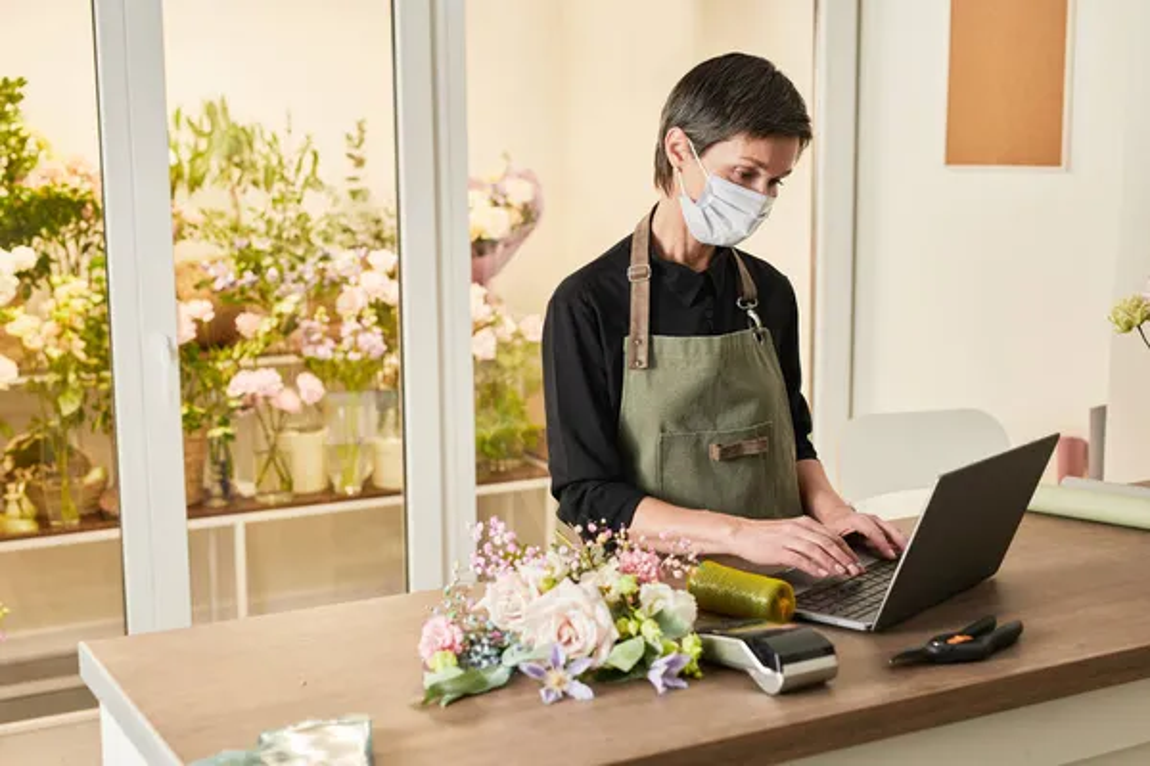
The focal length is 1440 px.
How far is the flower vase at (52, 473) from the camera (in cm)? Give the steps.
Opposite edges: (46, 432), (46, 527)
True span ≈ 21.2 cm
Span in the image = 527 - 432 = 95 px
Depth = focal length × true span / span in the image = 1440 × 21.2 / 95 = 321.3 cm
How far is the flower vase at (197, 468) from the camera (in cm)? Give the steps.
Opposite edges: (196, 431), (195, 505)
True span ≈ 17.2 cm
Span in the image = √((196 - 195)² + (505 - 431)²) = 74 px
Depth = focal length × true span / span in the image = 1440 × 17.2 / 74 = 334.7 cm
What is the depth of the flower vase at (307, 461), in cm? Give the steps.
Opposite edges: (304, 430), (304, 495)
True span ≈ 15.8 cm
Span in the image = 495 - 430 = 65 px
Depth = focal length × true span / span in the image = 1440 × 15.8 / 65 = 350.0 cm
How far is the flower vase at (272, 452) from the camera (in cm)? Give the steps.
Opposite edges: (271, 401), (273, 504)
True span ≈ 24.8 cm
Span in the image = √((273 - 271)² + (504 - 401)²) = 103 px
Depth = focal length × true span / span in the image = 1440 × 24.8 / 103 = 346.7 cm
